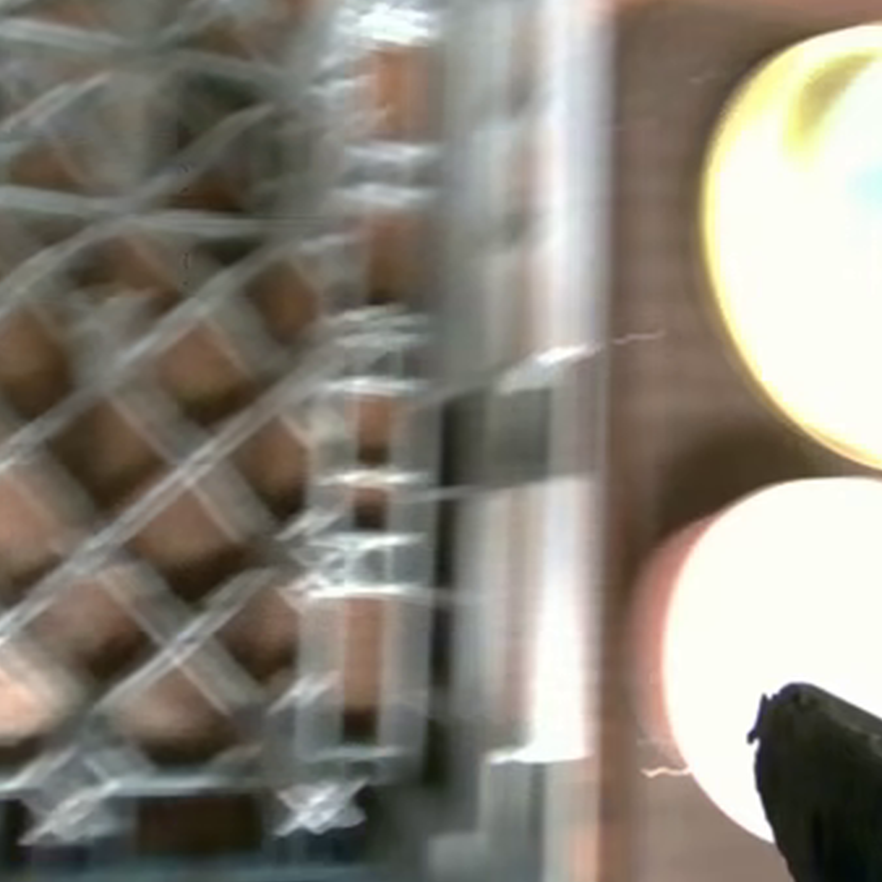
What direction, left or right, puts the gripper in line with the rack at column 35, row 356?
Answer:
Confirmed: left.
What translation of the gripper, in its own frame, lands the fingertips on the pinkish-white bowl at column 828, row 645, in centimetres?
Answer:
It's 16.2 cm to the right, 11.7 cm down and 15.4 cm forward.
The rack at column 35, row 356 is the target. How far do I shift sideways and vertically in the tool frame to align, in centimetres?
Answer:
The alignment correction needed for the rack at column 35, row 356 in the gripper frame is 10.2 cm to the left and 2.5 cm down.
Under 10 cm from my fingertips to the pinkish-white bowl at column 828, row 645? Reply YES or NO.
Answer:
NO.
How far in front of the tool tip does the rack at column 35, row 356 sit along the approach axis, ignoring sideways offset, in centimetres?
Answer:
The rack at column 35, row 356 is 18.5 cm ahead.
